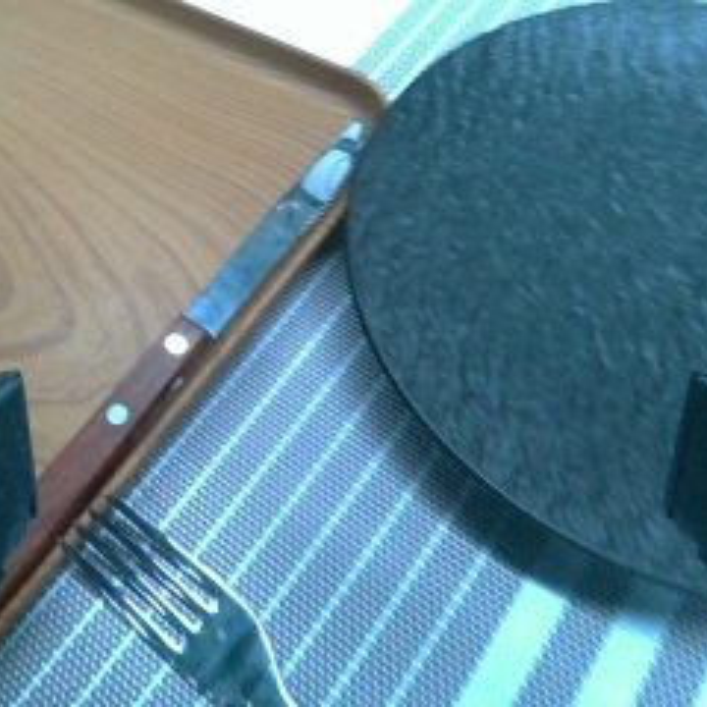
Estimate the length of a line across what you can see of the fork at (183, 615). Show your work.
Real span ≈ 2.3 cm
Endpoints: (152, 647), (217, 582)
Apparent span = √((217 − 152)² + (647 − 582)²) = 92 px
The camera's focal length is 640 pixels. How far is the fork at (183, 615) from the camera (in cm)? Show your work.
Distance from the camera = focal length × real span / apparent span = 640 × 2.3 / 92 = 16.0 cm
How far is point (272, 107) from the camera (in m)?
0.25
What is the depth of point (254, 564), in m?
0.18
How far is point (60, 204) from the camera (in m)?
0.24
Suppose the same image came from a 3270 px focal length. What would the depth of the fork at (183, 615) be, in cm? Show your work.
Distance from the camera = focal length × real span / apparent span = 3270 × 2.3 / 92 = 81.7 cm
